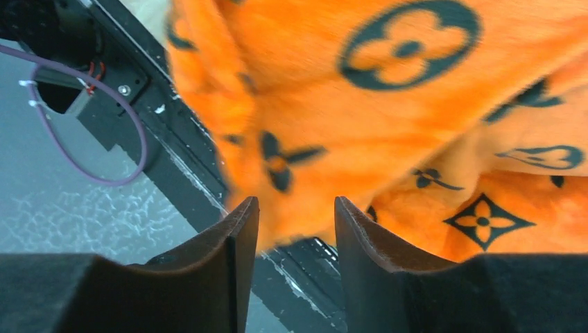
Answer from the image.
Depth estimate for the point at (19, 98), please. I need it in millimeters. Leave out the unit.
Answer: 417
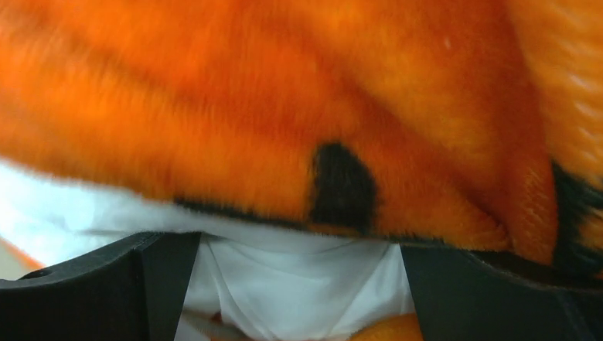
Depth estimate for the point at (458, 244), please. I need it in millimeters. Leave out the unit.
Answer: 74
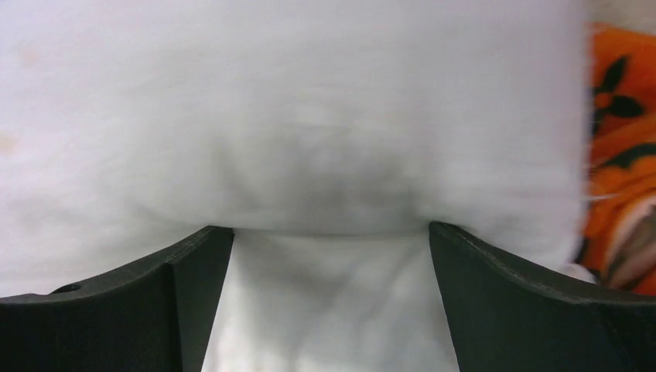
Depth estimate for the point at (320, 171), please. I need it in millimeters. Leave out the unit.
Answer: 137
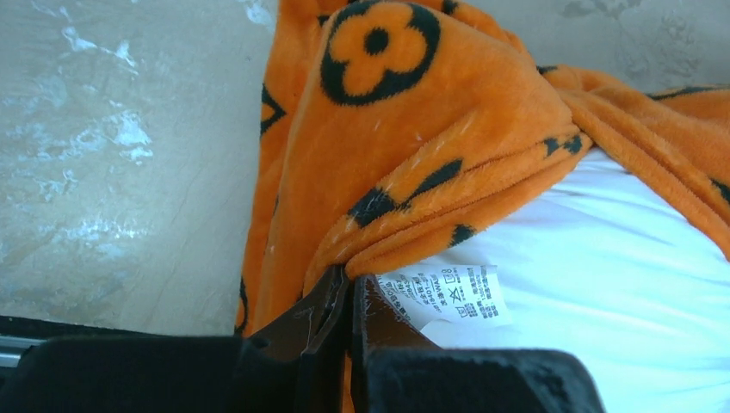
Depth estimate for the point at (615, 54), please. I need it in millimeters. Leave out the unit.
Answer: 353
